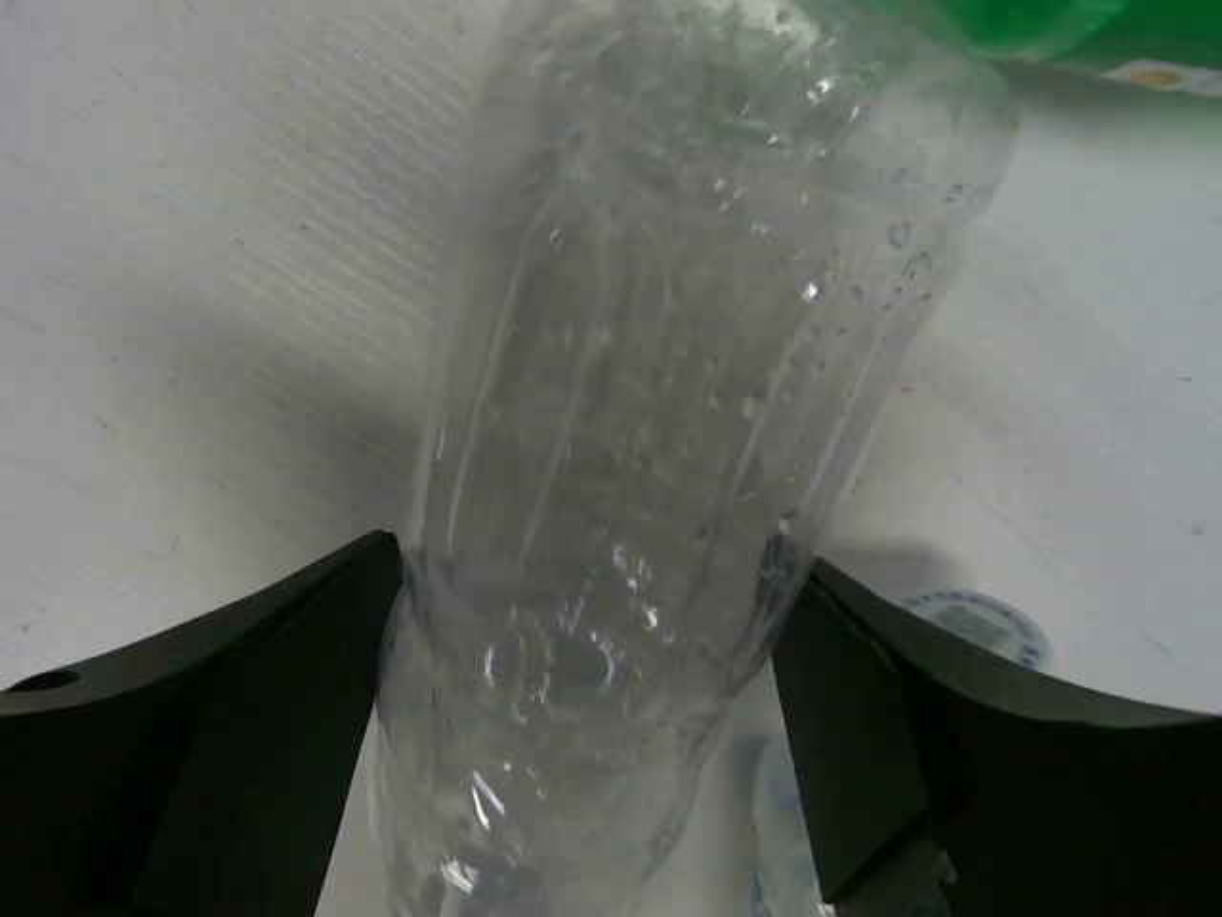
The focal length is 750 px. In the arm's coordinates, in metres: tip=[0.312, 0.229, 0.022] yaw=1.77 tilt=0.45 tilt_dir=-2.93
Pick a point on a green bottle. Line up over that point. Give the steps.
Green bottle: pixel (1148, 42)
Spot straight below the gripper: (579, 553)
Gap right in the image ≈ 0.067 m
Gap up in the image ≈ 0.088 m
Image right, in the arm's axes = (cos(yaw), sin(yaw)) = (cos(1.77), sin(1.77)) = (-0.198, 0.980)
Image up, in the arm's axes = (-sin(yaw), cos(yaw)) = (-0.980, -0.198)
Move = gap right × image right + gap up × image up = 0.067 × (-0.198, 0.980) + 0.088 × (-0.980, -0.198) = (-0.100, 0.048) m
New position = tip + move = (0.312, 0.229) + (-0.100, 0.048) = (0.212, 0.277) m
Length of the move = √((-0.100)² + 0.048²) = 0.111 m
Lined up to begin with (within 0.02 m)? 0.111 ≥ 0.02, so no
